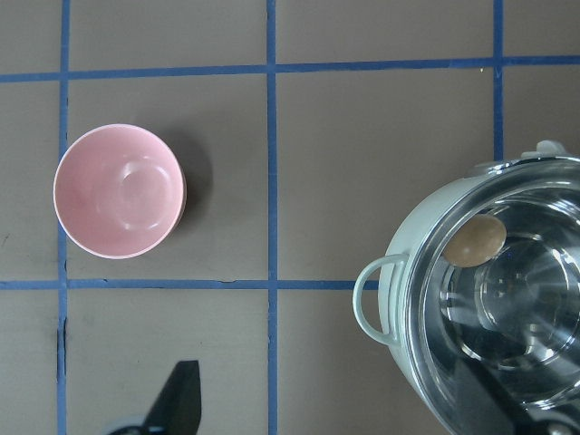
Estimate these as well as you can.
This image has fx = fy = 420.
move needed by the fingertips to reach the tan egg, gripper frame
(Unit: centimetres)
Answer: right: 15.5 cm; up: 1.7 cm; forward: 21.4 cm
In order to align with the pink bowl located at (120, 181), should the arm translate left or right?
Answer: left
How far should I advance the hand so its fingertips are level with the pink bowl? (Unit: centimetres)
Answer: 31.4 cm
Find: distance between gripper tips and the pot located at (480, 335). (Unit: centimetres)
Answer: 29.7 cm
